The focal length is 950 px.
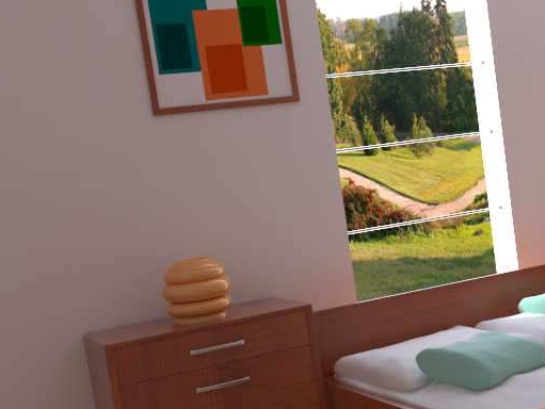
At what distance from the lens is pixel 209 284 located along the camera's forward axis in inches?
142

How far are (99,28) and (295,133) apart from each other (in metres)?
0.91

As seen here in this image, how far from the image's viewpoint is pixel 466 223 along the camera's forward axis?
6726 mm

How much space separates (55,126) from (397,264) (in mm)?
3392

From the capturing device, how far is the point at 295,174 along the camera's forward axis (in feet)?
13.5

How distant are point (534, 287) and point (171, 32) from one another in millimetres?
1965

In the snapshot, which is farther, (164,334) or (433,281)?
(433,281)

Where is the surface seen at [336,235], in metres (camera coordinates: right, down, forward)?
(0.28, 0.14, 4.19)

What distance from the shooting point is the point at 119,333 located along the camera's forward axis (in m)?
3.64

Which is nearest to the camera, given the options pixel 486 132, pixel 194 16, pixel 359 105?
pixel 194 16

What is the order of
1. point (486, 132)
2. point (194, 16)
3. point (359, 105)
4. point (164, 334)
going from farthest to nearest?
point (359, 105)
point (486, 132)
point (194, 16)
point (164, 334)

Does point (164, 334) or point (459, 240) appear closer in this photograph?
point (164, 334)

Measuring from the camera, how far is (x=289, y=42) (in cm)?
413

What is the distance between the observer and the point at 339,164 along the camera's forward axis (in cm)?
651

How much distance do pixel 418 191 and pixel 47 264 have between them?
3492mm

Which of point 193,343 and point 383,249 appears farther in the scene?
point 383,249

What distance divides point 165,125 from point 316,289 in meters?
0.95

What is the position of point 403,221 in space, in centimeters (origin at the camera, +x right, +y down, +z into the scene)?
(92, 12, 663)

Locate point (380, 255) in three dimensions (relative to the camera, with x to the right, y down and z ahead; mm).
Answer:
(753, 354, 6581)

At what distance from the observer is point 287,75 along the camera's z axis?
13.5 feet

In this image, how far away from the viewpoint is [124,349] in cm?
343

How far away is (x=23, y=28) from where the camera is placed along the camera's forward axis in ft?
12.3

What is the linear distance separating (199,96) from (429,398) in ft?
5.28
